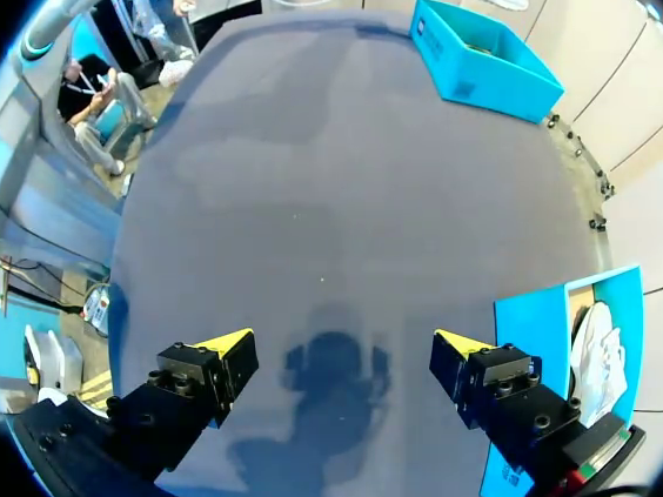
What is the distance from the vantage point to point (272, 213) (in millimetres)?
344

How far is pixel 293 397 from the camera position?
0.27 meters

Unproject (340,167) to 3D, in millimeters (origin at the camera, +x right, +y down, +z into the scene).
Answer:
(13, -123, 363)

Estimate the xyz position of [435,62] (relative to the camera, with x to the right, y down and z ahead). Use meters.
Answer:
(0.225, -0.414, 0.400)

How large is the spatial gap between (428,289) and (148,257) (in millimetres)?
434

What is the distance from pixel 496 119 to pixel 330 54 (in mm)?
415

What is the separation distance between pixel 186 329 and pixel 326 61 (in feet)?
1.96

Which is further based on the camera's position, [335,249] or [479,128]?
[479,128]

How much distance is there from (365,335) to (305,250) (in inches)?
5.29

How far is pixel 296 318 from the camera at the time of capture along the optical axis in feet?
0.99

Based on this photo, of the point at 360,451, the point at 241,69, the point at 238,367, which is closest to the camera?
the point at 238,367

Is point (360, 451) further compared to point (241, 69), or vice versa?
point (241, 69)

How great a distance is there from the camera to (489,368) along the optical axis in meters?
0.07

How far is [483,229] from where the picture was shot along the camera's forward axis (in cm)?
33.0

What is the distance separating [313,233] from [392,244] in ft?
0.35

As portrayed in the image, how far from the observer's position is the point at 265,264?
0.32m

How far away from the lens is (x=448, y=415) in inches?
10.09

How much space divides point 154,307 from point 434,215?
0.45 meters

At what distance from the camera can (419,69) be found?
444 mm

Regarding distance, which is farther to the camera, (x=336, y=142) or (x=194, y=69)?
(x=194, y=69)

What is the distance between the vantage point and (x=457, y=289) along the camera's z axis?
0.31 meters

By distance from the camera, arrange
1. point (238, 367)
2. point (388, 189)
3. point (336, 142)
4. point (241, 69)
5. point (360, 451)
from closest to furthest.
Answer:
point (238, 367), point (360, 451), point (388, 189), point (336, 142), point (241, 69)

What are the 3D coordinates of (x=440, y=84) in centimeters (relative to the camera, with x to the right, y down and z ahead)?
(22.9, -35.4, 40.7)
